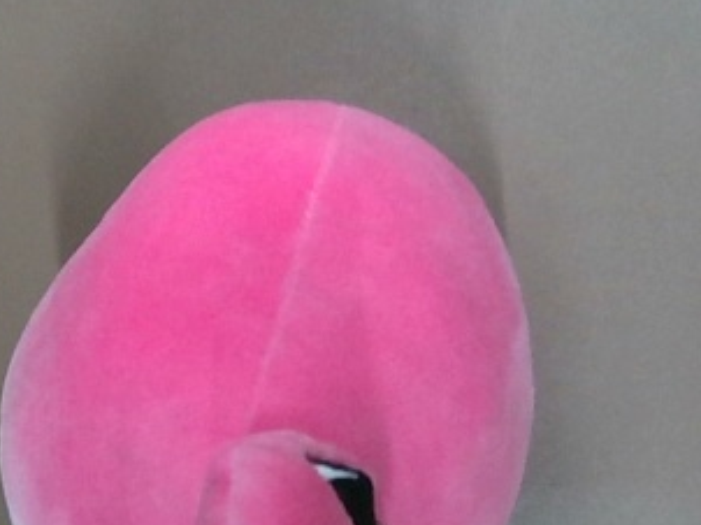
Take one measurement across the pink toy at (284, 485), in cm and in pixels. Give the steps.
True size ≈ 13.4 cm
Edges: (5, 485), (518, 485)
Size in pixels = 518 − 5 = 513 px
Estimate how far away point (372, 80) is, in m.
0.297
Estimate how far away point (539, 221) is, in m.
0.301
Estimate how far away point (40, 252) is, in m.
0.332
